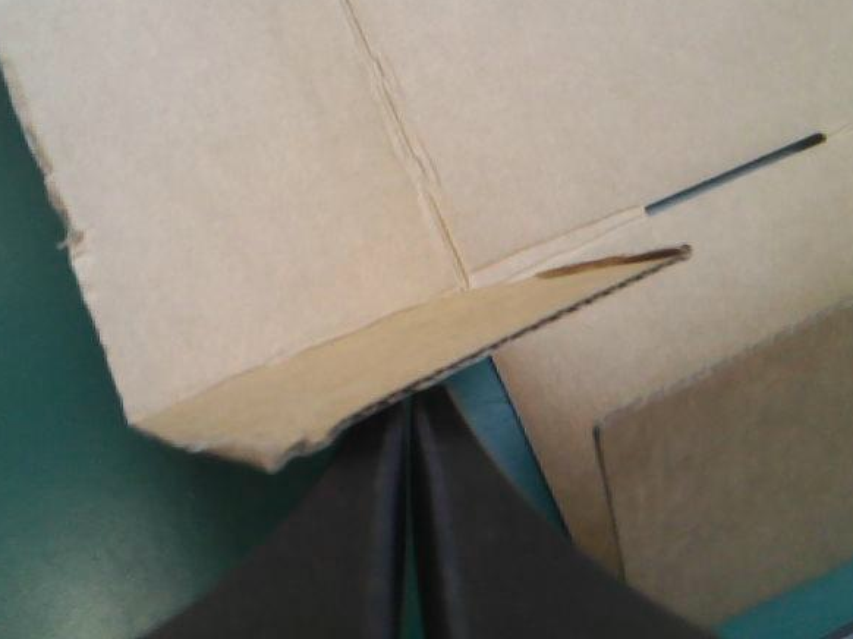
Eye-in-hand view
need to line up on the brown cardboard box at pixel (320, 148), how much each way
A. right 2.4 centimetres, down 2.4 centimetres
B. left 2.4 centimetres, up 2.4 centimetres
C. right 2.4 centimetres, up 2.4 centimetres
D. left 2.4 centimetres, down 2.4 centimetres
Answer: B.
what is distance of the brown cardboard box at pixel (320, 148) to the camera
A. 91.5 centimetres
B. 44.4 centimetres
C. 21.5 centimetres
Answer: C.
